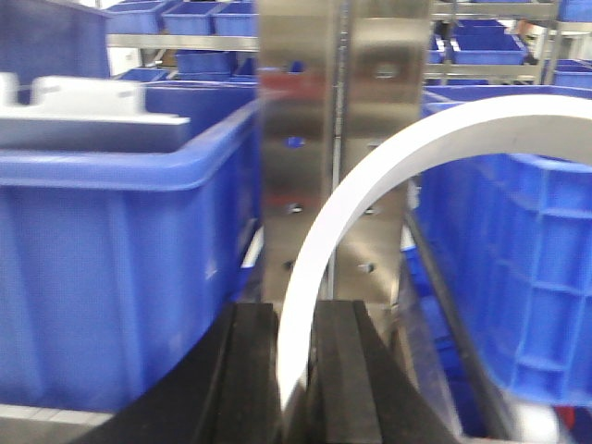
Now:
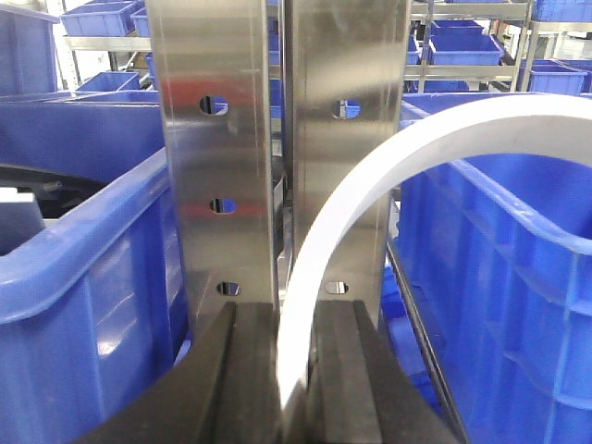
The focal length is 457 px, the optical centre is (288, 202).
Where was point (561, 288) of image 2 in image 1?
[538, 200]
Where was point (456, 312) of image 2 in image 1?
[466, 250]
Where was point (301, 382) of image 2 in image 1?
moved
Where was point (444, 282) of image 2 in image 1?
[457, 230]
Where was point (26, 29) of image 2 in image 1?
[86, 24]
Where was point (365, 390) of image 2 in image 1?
on the gripper
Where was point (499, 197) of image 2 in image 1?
hidden
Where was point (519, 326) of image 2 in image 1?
[511, 239]
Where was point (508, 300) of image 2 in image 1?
[504, 222]
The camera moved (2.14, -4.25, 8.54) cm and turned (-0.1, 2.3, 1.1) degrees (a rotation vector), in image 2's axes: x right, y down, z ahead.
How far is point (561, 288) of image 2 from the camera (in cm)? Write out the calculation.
Same point in image 1: (538, 200)
Lens distortion: small
With the camera's turn undone = (538, 200) rotated by (0.1, -2.3, -1.1) degrees = (515, 195)
Parallax in y = 195 - 288 = -93 px
Pixels from centre = 195 - 202 = -7 px
Depth = (focal length * move down - pixels from centre * move ahead) / parallax = (457 * (-4.25) - (-7) * 8.54) / (-93) = (-1942.25 - (-59.78)) / (-93) = -1882.47 / (-93) = 20.2 cm
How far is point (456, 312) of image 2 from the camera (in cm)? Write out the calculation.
Same point in image 1: (466, 250)
Lens distortion: small
With the camera's turn undone = (466, 250) rotated by (0.1, -2.3, -1.1) degrees = (446, 245)
Parallax in y = 245 - 312 = -67 px
Pixels from centre = 245 - 202 = 43 px
Depth = (focal length * move down - pixels from centre * move ahead) / parallax = (457 * (-4.25) - 43 * 8.54) / (-67) = (-1942.25 - 367.22) / (-67) = -2309.47 / (-67) = 34.5 cm
